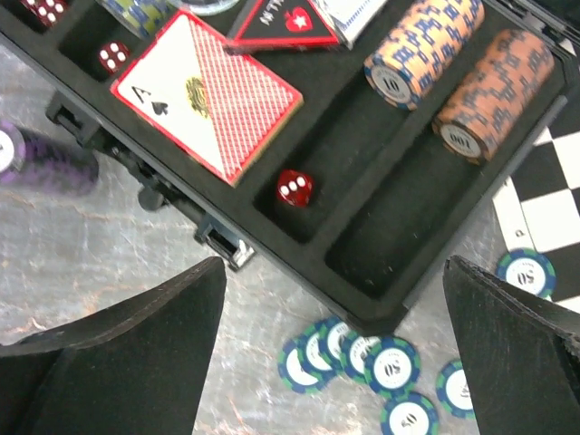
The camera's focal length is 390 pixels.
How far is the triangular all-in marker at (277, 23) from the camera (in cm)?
21.8
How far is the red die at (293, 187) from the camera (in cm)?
23.4
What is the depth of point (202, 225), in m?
0.224
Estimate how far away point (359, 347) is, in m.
0.268
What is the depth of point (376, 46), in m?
0.232
